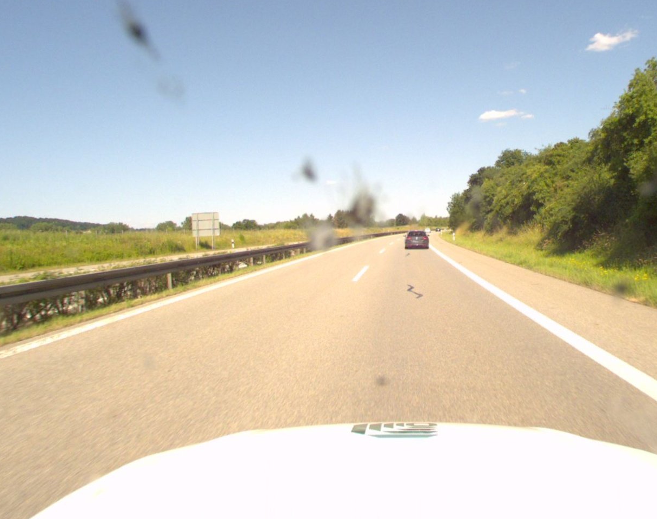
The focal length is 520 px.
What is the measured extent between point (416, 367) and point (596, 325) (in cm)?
366

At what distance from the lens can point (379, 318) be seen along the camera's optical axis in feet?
29.3

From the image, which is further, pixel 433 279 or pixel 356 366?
pixel 433 279

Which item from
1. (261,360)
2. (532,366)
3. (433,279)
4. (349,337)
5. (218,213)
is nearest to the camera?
(532,366)

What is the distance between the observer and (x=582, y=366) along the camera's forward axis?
18.2 feet

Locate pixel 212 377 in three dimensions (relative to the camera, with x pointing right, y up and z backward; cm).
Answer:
(-117, -120, -577)

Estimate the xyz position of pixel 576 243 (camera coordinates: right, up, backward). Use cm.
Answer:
(1265, 78, -2533)

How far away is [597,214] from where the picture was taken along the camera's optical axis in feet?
76.1

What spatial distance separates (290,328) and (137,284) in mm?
6303

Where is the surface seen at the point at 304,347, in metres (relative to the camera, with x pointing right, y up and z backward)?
(-0.26, -1.11, -6.97)

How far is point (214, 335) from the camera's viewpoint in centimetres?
794

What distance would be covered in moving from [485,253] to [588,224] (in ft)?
21.0

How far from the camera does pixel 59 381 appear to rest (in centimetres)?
580

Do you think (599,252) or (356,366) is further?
(599,252)

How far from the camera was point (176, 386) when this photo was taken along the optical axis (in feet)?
17.8

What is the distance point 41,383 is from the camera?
19.1ft

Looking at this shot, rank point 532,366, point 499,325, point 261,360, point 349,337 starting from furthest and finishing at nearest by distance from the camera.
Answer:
point 499,325, point 349,337, point 261,360, point 532,366

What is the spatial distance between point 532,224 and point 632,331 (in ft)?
108

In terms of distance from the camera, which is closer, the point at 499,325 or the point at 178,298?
the point at 499,325

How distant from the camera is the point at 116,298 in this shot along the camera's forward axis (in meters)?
12.9

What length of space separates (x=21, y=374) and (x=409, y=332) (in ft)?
15.5

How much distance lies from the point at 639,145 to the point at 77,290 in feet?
59.4

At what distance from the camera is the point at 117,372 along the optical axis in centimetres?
610
